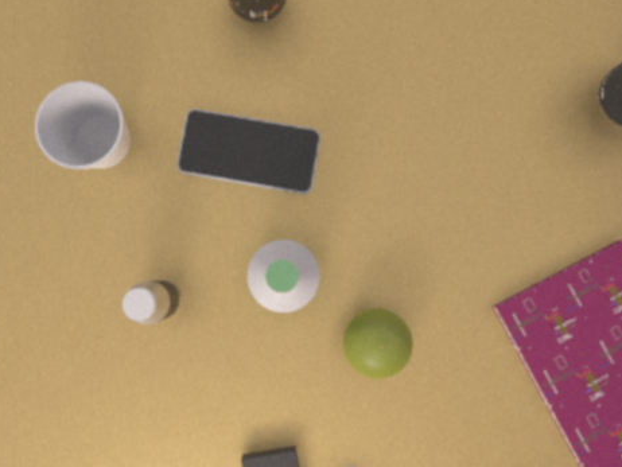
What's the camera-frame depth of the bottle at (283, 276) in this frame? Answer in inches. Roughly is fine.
The camera is separated from the bottle at (283, 276) by 25 in.
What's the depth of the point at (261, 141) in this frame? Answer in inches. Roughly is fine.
The camera is separated from the point at (261, 141) by 31 in.
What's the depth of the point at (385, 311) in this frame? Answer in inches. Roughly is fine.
The camera is separated from the point at (385, 311) by 29 in.
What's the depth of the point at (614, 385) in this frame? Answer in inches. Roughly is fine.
The camera is separated from the point at (614, 385) by 30 in.
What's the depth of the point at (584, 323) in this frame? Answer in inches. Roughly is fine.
The camera is separated from the point at (584, 323) by 30 in.
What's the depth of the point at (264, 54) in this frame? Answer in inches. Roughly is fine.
The camera is separated from the point at (264, 54) by 31 in.
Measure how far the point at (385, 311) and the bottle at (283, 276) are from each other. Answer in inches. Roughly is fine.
The Euclidean distance from the point at (385, 311) to the bottle at (283, 276) measures 6 in.
